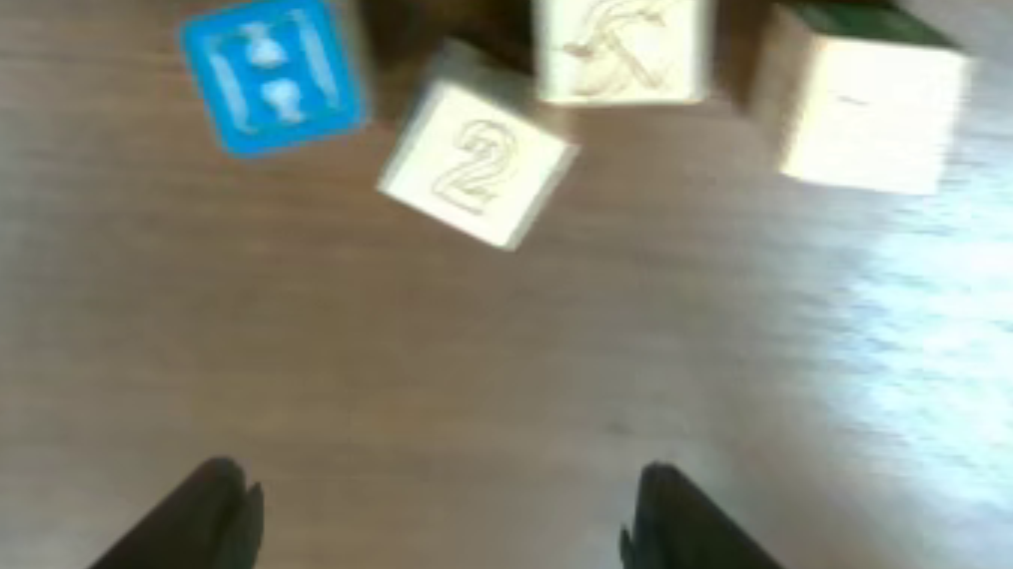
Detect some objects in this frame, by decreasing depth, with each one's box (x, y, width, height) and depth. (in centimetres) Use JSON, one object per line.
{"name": "wooden alphabet block", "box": [381, 42, 197, 207], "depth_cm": 21.1}
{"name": "wooden alphabet block", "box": [755, 3, 216, 192], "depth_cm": 19.2}

